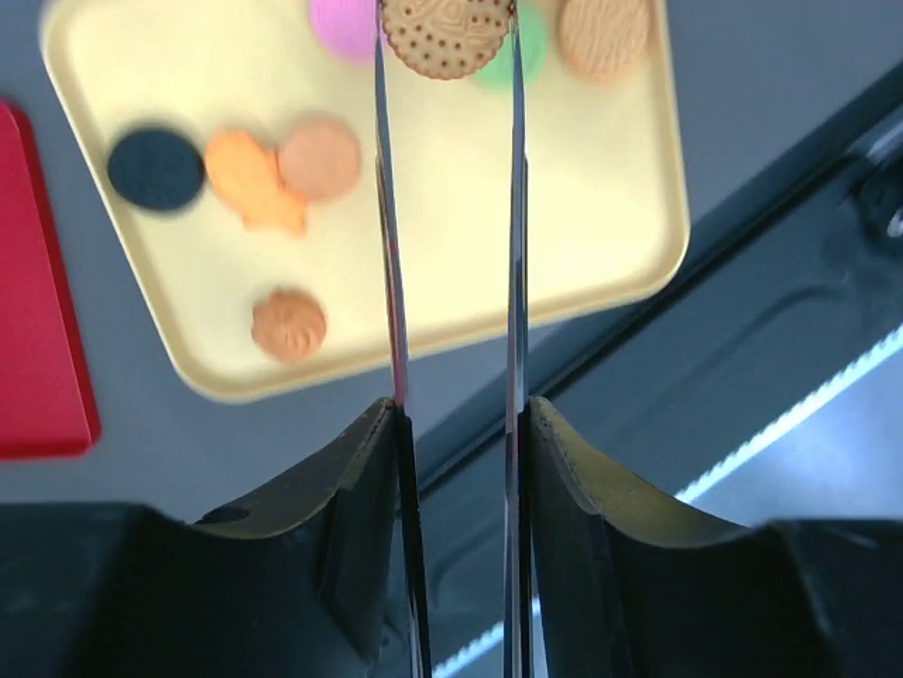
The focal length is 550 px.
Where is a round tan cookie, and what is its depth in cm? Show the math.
Location: (603, 34)
Opposite edges: (559, 40), (646, 40)
Size in pixels = 646 − 559 = 87 px
Real size ≈ 4.7 cm
Distance = focal length × real size ÷ size in pixels = 550 × 4.7 ÷ 87 = 29.7 cm
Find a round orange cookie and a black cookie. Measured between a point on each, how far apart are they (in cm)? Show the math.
Round orange cookie: pixel (289, 321), depth ≈ 31.1 cm
Black cookie: pixel (155, 168), depth ≈ 28.2 cm
Difference across the image ≈ 9.9 cm
Depth difference = 31.1 − 28.2 = 2.9 cm
Distance = √(difference across the image² + depth difference²) = √(9.9² + 2.9²) = 10.3 cm
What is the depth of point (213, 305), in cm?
31.8
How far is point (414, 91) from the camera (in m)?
0.293
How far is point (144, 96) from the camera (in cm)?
28.2
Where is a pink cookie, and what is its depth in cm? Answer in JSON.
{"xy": [343, 24], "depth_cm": 27.7}
